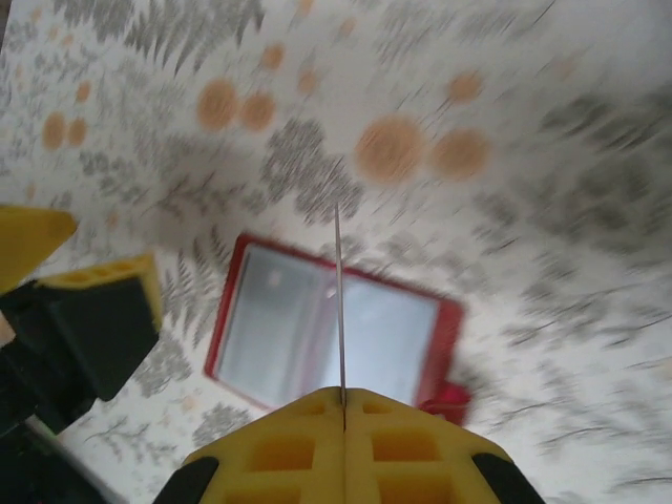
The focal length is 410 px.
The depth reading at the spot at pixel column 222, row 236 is 298 millimetres.
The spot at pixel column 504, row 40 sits 217 millimetres from the camera.
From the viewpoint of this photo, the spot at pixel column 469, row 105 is 223 millimetres away.
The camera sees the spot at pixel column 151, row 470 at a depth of 316 millimetres.
